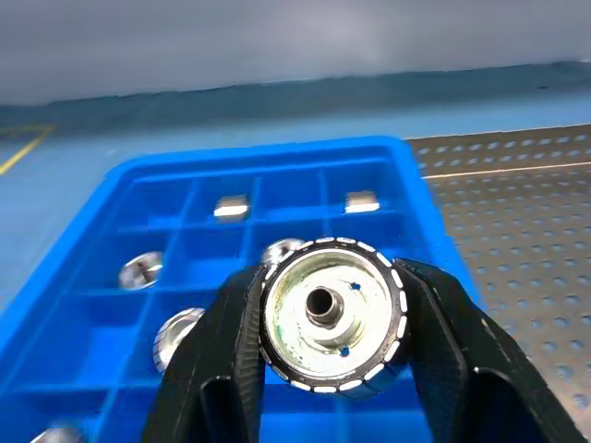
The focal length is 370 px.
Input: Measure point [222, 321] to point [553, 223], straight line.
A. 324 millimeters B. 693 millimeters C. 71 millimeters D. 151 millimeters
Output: A
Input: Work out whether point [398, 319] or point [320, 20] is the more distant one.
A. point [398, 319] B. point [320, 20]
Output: B
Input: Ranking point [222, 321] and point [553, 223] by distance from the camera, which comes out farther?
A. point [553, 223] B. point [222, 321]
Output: A
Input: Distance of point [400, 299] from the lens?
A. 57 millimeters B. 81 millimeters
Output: B
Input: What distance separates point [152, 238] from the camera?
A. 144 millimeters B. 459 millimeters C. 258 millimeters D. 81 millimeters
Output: C
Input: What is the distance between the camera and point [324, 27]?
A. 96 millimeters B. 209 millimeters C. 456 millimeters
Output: C
